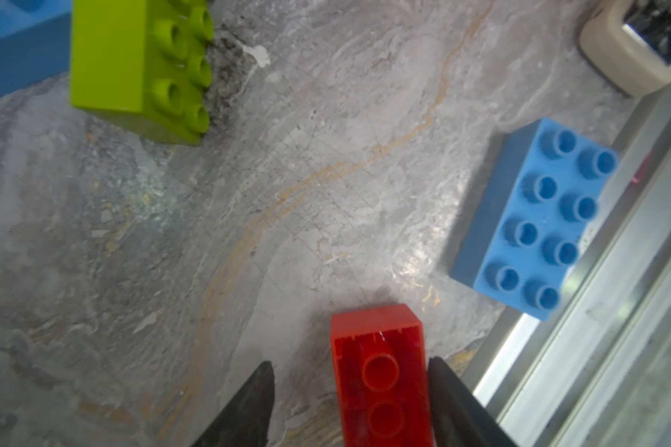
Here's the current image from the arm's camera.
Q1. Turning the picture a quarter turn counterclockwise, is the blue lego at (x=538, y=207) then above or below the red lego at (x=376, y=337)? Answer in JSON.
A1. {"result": "above"}

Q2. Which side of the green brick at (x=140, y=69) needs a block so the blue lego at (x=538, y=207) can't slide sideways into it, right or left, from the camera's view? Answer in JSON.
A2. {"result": "right"}

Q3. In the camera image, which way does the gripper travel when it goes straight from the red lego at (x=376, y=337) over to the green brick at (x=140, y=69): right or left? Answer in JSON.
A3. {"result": "left"}

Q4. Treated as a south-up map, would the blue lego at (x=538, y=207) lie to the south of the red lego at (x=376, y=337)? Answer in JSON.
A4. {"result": "yes"}

